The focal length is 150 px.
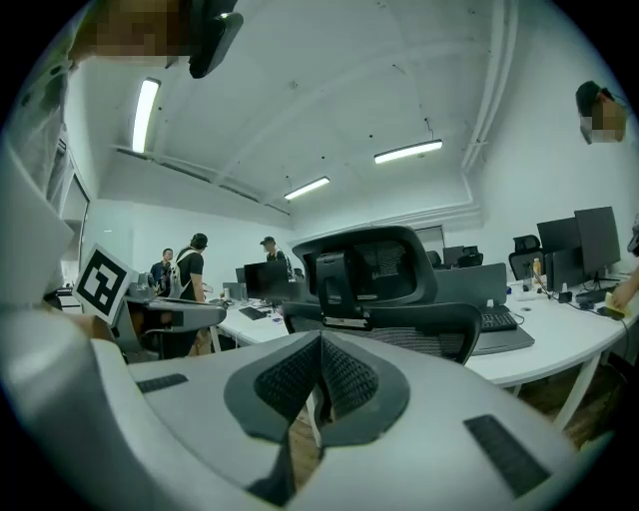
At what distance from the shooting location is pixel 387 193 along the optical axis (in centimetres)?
338.2

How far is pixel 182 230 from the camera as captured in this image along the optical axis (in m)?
2.400

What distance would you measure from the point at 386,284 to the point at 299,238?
4.806 m

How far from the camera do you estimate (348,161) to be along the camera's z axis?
10.117 ft

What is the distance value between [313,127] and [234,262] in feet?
10.654

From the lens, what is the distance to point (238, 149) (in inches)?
92.75

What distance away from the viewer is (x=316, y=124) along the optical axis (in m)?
2.102

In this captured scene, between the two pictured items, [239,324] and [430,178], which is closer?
[239,324]

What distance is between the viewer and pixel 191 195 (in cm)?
259.5

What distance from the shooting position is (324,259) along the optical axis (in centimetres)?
26.8

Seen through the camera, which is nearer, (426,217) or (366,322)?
(366,322)

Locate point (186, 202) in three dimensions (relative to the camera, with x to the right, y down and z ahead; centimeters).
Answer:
(-288.5, -113.7, 249.7)

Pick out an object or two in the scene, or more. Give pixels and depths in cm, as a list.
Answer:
- chair (371,268): 29.2 cm

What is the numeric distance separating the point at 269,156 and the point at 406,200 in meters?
3.225

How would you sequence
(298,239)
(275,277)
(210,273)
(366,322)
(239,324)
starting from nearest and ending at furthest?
1. (366,322)
2. (239,324)
3. (275,277)
4. (210,273)
5. (298,239)

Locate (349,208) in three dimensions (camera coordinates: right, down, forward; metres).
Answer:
(0.787, -1.280, 3.959)

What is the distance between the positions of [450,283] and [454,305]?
2.329 ft

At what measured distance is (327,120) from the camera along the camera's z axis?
2.039 m
